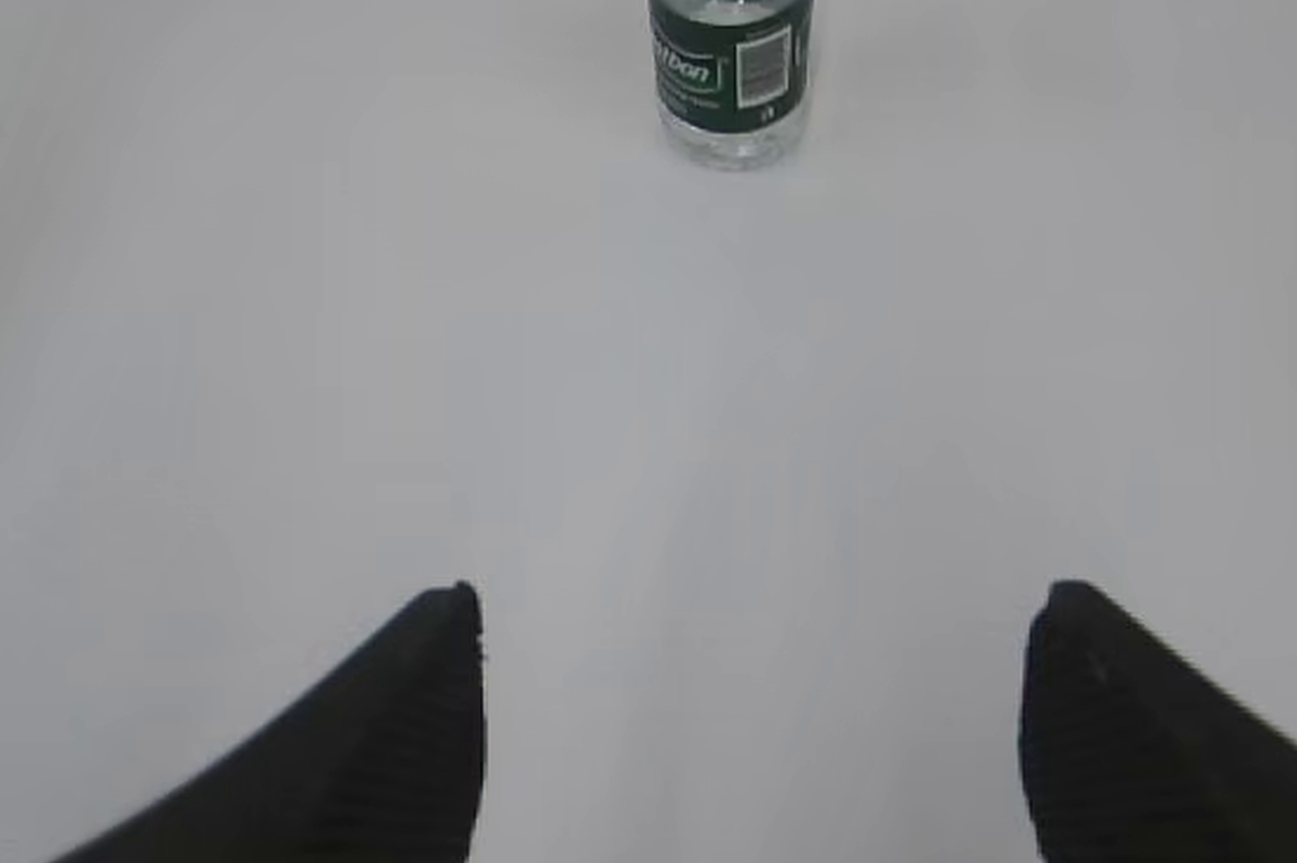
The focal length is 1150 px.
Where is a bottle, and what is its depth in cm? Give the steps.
Location: (735, 31)
Edge pixels: (648, 15), (812, 15)
Apparent size = 812 - 648 = 164 px
Real size ≈ 5.6 cm
Depth = focal length * real size / apparent size = 1150 * 5.6 / 164 = 39.3 cm
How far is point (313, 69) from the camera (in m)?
0.476
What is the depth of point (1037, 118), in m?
0.461
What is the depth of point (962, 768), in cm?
33.1
